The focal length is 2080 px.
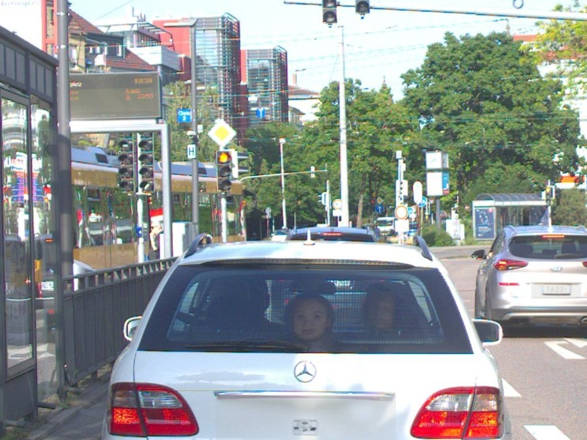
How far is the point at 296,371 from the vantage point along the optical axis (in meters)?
8.17

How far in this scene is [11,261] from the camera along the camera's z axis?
12.9 meters

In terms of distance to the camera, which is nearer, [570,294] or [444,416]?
[444,416]

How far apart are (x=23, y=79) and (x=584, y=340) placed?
16570 millimetres

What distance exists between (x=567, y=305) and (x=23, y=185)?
1682cm

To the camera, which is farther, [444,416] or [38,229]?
[38,229]

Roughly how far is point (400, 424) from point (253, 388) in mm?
594

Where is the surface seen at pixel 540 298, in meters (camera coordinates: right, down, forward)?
(3.48, 1.10, 29.20)

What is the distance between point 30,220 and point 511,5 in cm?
2536

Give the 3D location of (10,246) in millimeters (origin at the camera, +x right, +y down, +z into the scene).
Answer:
(-1759, 167, 12965)

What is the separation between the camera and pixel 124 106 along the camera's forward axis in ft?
90.2

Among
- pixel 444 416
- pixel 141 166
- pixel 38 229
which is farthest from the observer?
pixel 141 166

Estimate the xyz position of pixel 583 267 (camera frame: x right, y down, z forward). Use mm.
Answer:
(4088, 669, 29152)

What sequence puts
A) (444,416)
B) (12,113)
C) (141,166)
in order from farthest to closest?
(141,166)
(12,113)
(444,416)

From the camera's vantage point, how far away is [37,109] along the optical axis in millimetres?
14145

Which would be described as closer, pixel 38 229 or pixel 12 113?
pixel 12 113

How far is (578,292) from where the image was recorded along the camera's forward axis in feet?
95.7

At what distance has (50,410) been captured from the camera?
47.3ft

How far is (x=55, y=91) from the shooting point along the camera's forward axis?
15.1 meters

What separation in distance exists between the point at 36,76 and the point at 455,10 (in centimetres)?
2461

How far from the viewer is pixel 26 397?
13.3 meters

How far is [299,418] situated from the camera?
8.19 metres

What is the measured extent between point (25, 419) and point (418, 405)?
5425 millimetres
